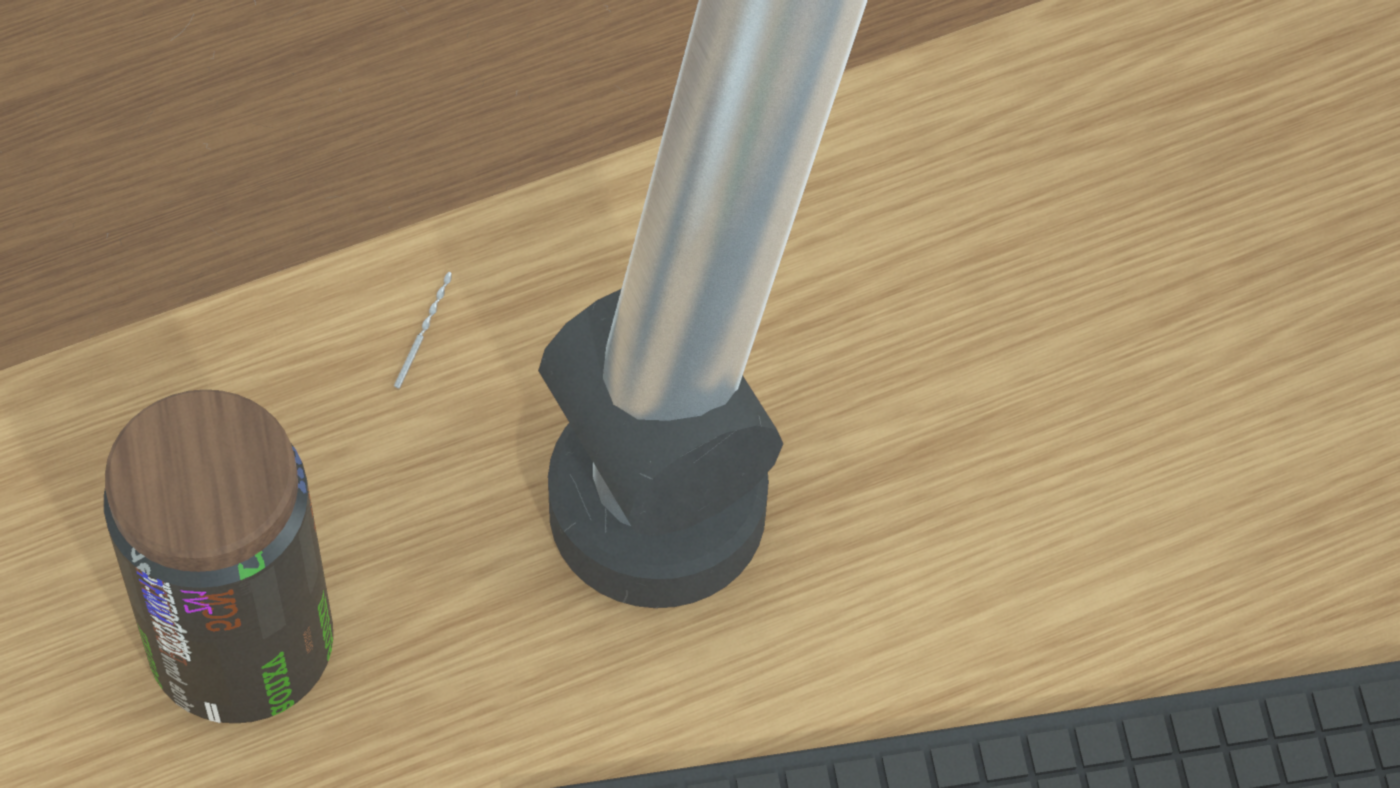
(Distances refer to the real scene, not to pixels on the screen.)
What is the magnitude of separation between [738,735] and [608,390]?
0.512 feet

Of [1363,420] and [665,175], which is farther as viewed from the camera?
[1363,420]

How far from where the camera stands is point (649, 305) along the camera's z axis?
45.81 inches

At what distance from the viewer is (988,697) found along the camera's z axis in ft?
4.25

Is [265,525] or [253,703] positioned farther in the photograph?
[253,703]

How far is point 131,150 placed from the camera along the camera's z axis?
2500 millimetres

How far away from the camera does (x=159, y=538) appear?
115.4cm

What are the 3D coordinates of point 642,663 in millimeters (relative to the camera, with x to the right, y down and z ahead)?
(-23, 106, 1298)

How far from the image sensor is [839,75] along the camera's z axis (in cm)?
106.7

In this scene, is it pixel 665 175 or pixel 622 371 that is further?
pixel 622 371

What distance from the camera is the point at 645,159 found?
1411 mm

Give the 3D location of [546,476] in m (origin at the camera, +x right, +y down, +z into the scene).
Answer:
(-0.062, 0.034, 1.337)

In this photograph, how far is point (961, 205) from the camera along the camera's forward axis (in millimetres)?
1403

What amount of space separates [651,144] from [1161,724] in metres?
0.34

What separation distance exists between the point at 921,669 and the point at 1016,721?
0.05 metres

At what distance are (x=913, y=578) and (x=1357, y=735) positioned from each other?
184 mm

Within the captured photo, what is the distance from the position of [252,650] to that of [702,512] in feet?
0.58

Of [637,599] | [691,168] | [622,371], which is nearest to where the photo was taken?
[691,168]

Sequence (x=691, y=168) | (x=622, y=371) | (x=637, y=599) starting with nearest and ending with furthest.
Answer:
1. (x=691, y=168)
2. (x=622, y=371)
3. (x=637, y=599)

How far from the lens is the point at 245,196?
2.48m

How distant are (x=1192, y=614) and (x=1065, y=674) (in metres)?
0.06

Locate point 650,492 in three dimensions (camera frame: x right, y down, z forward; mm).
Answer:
(-18, 36, 1217)

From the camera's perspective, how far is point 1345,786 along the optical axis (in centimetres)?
126.1
